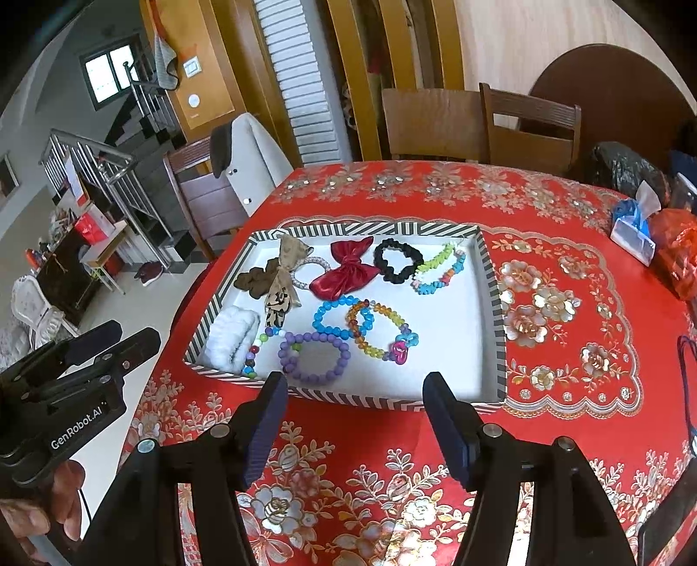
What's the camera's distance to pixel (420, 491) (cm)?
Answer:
18.2 centimeters or so.
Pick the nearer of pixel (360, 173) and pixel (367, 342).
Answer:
Pixel (367, 342) is in front.
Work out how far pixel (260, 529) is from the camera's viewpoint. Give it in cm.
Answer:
The camera is 17.5 centimeters from pixel (260, 529).
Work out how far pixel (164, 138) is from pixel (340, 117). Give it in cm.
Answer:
Roughly 288.0 centimeters in a straight line.
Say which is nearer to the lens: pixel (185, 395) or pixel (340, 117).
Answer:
Looks like pixel (185, 395).
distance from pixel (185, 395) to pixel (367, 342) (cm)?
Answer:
The distance is about 23.4 centimeters.
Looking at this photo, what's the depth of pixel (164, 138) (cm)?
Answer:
Somewhere near 219.8 centimeters.
